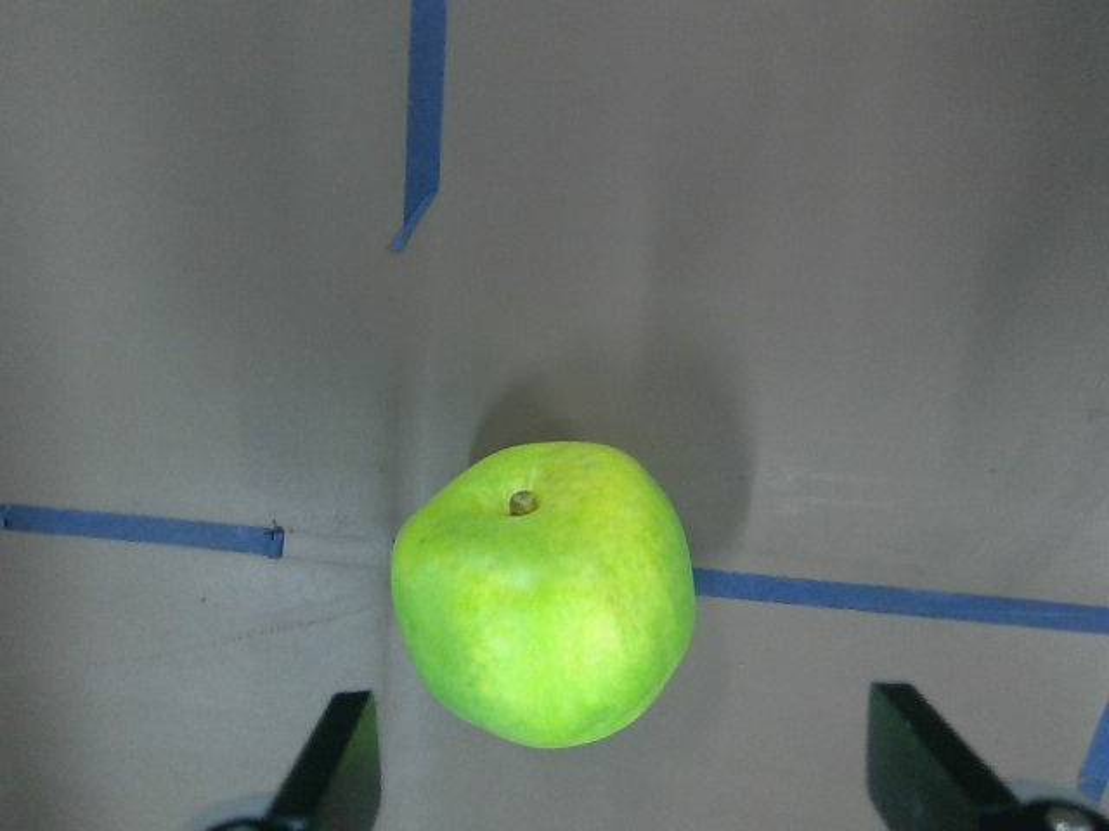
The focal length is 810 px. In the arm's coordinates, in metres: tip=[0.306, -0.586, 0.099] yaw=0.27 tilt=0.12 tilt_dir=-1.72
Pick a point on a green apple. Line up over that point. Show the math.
Green apple: pixel (544, 605)
Going straight down, the gripper lands at: (613, 605)
Offset right in the image ≈ -0.017 m
Offset up in the image ≈ 0.001 m
Image right, in the arm's axes = (cos(yaw), sin(yaw)) = (cos(0.27), sin(0.27)) = (0.964, 0.267)
Image up, in the arm's axes = (-sin(yaw), cos(yaw)) = (-0.267, 0.964)
Move = offset right × image right + offset up × image up = -0.017 × (0.964, 0.267) + 0.001 × (-0.267, 0.964) = (-0.017, -0.004) m
New position = tip + move = (0.306, -0.586) + (-0.017, -0.004) = (0.289, -0.590) m
Distance to move = √((-0.017)² + (-0.004)²) = 0.017 m
Lined up already (within 0.02 m)? 0.017 < 0.02, so yes
